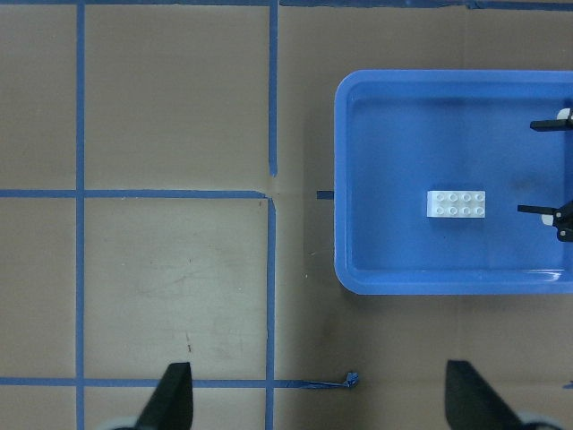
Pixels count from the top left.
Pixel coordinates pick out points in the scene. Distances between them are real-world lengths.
The direct distance between the spot at (380, 66) and the spot at (175, 81) works out to 0.256 m.
The image puts the spot at (228, 383) at a depth of 0.525 m.
The spot at (47, 138) sits 0.518 m from the camera.
The estimated depth of the spot at (380, 66) from the camera is 0.517 m.
